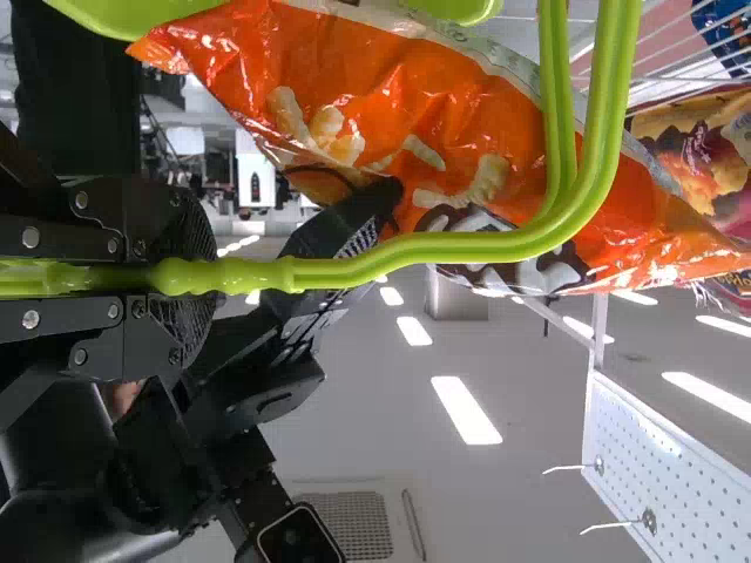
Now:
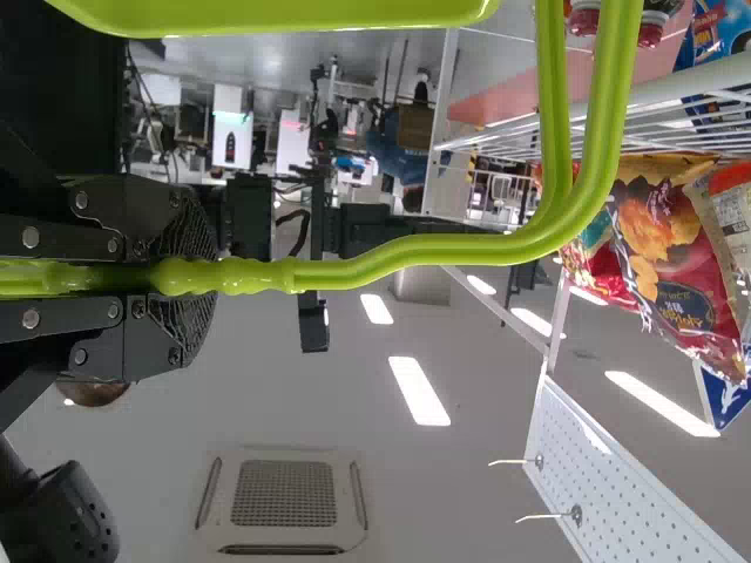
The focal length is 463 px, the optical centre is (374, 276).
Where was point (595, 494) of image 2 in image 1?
[668, 495]
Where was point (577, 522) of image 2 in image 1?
[651, 529]
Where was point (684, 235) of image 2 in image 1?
[731, 182]
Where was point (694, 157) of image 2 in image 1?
[729, 93]
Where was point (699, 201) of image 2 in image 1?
[743, 143]
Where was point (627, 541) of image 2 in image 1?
[713, 546]
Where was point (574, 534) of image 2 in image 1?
[649, 543]
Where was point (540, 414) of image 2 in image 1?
[593, 413]
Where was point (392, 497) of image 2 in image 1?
[448, 524]
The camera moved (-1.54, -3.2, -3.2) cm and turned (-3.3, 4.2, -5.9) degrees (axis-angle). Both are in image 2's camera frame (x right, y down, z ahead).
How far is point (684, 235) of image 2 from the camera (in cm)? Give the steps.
Match in image 1: (731, 182)
Lens distortion: small
Without the rotation = (731, 182) rotated by (3.3, -4.2, 5.9) degrees = (692, 194)
Disparity in y = 194 - 235 = -41 px
Pixels from centre = 194 - 276 = -82 px
Depth = (focal length * move down - pixels from centre * move ahead) / disparity = (463 * (-3.2) - (-82) * (-3.2)) / (-41) = (-1481.6 - 262.4) / (-41) = -1744 / (-41) = 42.5 cm
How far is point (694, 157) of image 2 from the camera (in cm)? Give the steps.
Match in image 1: (729, 93)
Lens distortion: small
Without the rotation = (729, 93) rotated by (3.3, -4.2, 5.9) degrees = (702, 107)
Disparity in y = 107 - 157 = -50 px
Pixels from centre = 107 - 276 = -169 px
Depth = (focal length * move down - pixels from centre * move ahead) / disparity = (463 * (-3.2) - (-169) * (-3.2)) / (-50) = (-1481.6 - 540.8) / (-50) = -2022.4 / (-50) = 40.4 cm
